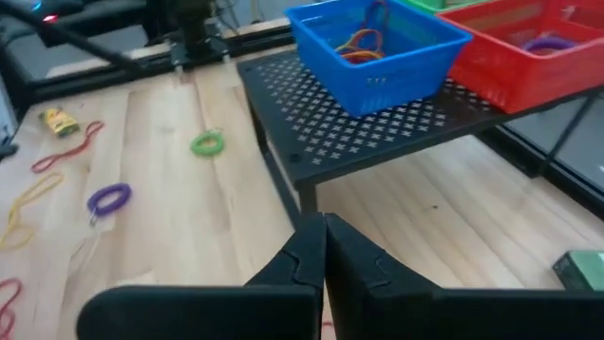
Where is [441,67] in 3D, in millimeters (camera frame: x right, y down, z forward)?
(115, -85, 255)

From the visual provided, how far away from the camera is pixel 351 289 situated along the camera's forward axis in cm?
6.8

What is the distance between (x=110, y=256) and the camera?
1.141 feet

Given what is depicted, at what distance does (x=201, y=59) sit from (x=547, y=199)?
65.6 centimetres

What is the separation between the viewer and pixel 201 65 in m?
0.68

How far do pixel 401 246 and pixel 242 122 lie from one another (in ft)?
1.06

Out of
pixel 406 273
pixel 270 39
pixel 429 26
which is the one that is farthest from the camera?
pixel 270 39

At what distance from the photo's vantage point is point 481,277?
0.984 ft

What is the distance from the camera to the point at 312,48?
0.28 meters

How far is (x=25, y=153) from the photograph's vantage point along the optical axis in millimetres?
503

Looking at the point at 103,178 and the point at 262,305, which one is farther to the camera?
the point at 103,178

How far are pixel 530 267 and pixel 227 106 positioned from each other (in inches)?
19.30

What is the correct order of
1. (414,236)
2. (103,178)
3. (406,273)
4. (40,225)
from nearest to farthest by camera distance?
1. (406,273)
2. (414,236)
3. (40,225)
4. (103,178)

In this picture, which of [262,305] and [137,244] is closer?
[262,305]

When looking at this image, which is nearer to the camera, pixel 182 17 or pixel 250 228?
pixel 250 228

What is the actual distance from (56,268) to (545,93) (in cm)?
51.6

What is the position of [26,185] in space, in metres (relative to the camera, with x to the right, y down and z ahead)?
(-0.409, 0.023, 0.446)

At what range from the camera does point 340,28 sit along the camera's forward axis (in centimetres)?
34.8

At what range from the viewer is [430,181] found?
394 mm

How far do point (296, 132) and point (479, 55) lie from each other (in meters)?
0.16

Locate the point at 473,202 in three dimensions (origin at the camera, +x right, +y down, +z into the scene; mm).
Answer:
(204, 39, 365)

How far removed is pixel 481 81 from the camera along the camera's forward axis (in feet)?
0.87

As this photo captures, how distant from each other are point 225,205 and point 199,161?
0.334 ft
